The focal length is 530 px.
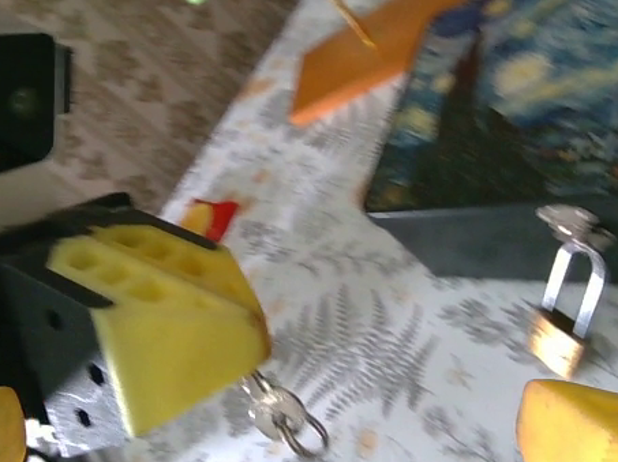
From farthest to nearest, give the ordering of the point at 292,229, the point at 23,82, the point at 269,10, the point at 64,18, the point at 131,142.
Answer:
the point at 269,10
the point at 131,142
the point at 64,18
the point at 292,229
the point at 23,82

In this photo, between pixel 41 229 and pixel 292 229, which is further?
pixel 292 229

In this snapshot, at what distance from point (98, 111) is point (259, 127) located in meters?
0.246

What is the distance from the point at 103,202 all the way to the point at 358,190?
0.312 metres

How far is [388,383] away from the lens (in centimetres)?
35.9

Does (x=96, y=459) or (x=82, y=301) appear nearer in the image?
(x=82, y=301)

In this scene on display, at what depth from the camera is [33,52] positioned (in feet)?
0.469

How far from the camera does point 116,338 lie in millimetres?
122

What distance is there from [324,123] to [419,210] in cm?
30.2

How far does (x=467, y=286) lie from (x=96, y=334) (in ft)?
0.926

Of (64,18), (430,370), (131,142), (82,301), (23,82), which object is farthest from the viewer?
(131,142)

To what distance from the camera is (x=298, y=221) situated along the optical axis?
517 mm

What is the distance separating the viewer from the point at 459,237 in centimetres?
31.1

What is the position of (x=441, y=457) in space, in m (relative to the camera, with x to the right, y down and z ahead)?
(0.074, 0.127, 0.311)

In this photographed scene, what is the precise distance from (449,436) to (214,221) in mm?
358

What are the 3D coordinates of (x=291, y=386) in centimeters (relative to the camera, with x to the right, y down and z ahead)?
(-1.4, 11.8, 41.1)

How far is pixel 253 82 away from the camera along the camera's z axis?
2.522 ft

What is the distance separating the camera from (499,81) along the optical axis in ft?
1.029

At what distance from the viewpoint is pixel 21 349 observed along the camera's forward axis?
145mm

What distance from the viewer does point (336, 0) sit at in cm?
54.3

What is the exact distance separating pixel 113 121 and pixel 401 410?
593 millimetres

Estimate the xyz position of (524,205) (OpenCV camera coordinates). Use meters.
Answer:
(0.101, -0.013, 0.260)
